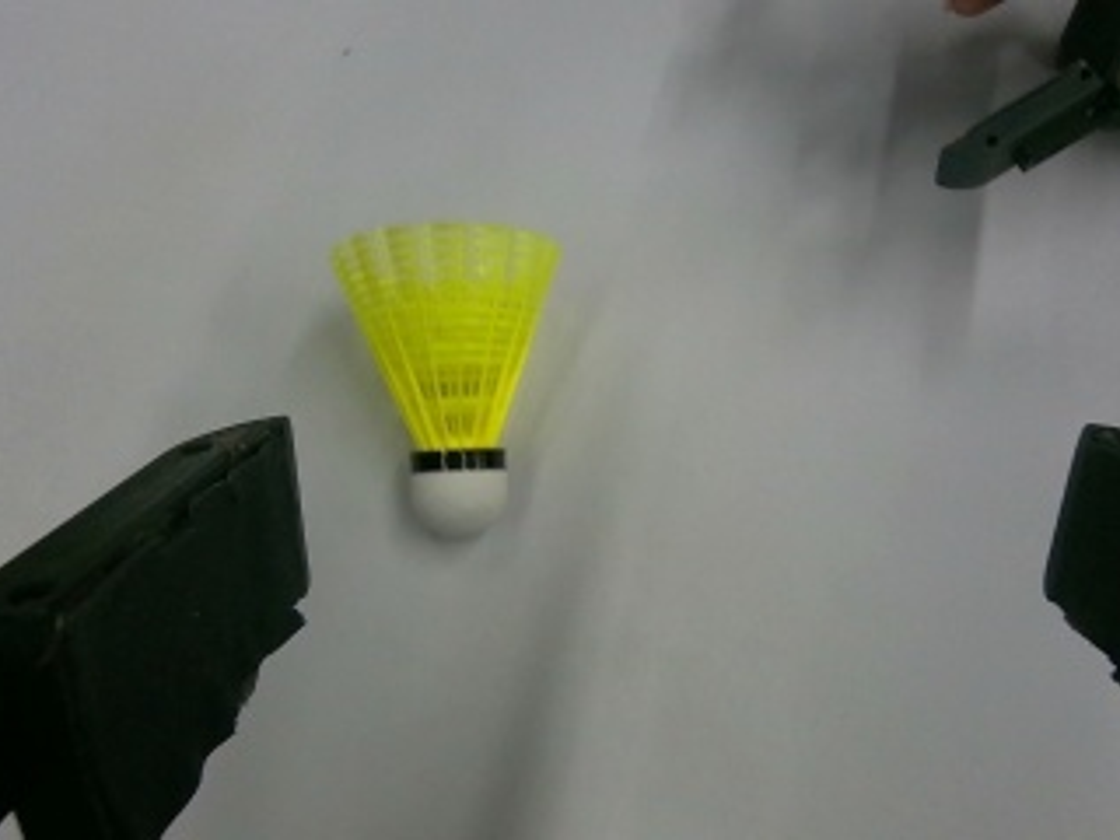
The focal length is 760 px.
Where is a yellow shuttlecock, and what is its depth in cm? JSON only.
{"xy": [442, 285], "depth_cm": 19.4}
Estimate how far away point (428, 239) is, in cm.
19.1
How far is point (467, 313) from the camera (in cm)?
19.7
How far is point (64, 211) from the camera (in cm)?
24.4
